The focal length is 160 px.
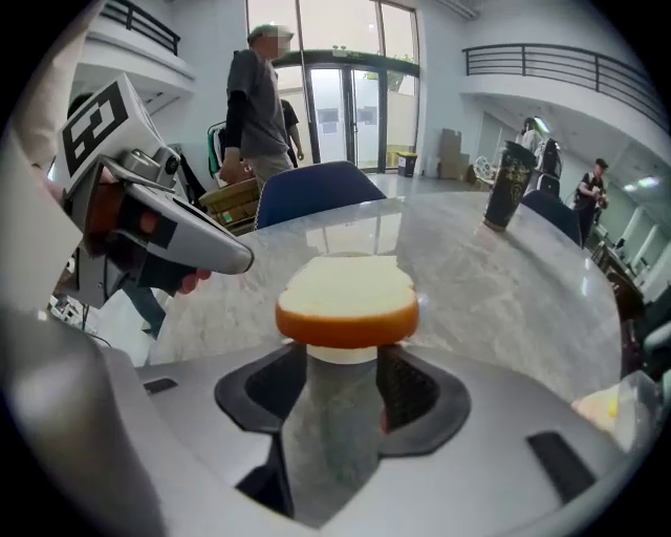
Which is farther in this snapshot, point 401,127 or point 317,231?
point 401,127

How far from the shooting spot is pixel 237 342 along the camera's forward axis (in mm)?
154

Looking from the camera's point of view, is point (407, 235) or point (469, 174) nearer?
point (407, 235)

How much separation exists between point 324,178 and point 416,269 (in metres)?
0.316

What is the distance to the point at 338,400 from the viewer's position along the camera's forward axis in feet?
0.370

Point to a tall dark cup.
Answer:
[509, 184]

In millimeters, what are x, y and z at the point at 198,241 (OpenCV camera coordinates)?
(-99, -16, 88)

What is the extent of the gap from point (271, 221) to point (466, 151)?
5227 millimetres

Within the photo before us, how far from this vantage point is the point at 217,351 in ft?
0.471

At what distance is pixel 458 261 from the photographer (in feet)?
0.710

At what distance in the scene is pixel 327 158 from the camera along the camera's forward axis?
2985 mm

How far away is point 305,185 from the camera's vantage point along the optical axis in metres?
0.362

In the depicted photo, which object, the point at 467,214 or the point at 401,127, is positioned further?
the point at 401,127

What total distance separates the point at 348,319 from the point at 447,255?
0.744 ft

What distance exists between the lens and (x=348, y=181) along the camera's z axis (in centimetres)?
40.1

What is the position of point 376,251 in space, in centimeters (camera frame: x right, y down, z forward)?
(5.8, -2.1, 24.7)

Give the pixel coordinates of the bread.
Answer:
(346, 299)

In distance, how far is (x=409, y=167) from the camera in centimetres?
314.0

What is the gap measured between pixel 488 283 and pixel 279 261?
324 mm
